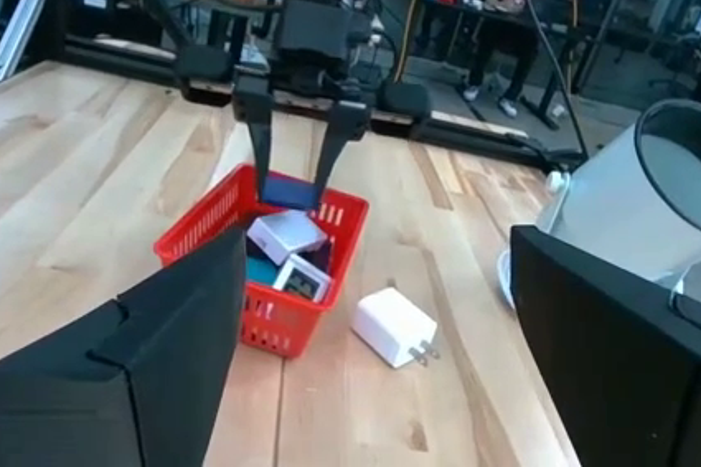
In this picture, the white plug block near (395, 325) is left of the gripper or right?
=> Right
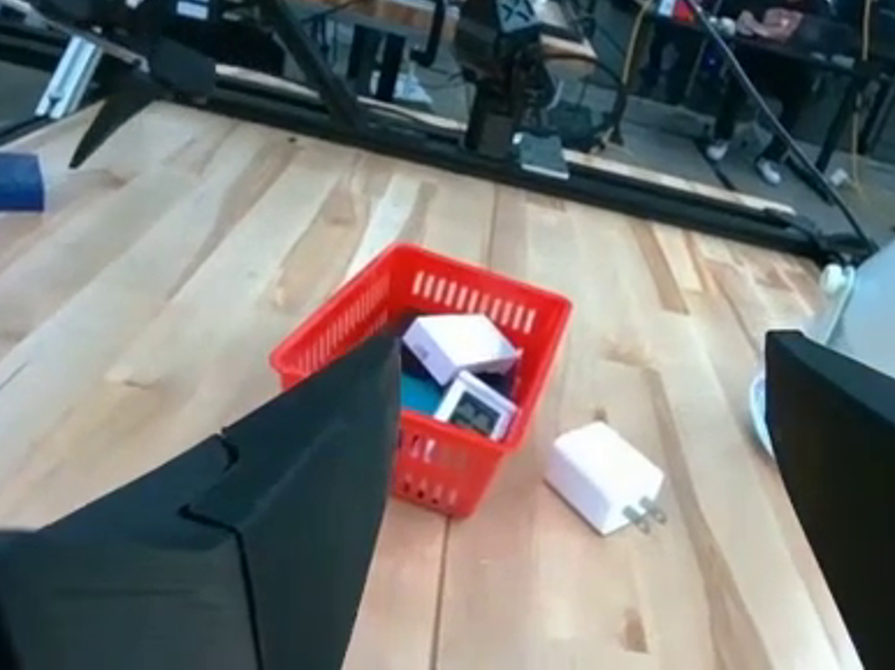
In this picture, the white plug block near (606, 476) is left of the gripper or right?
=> Right
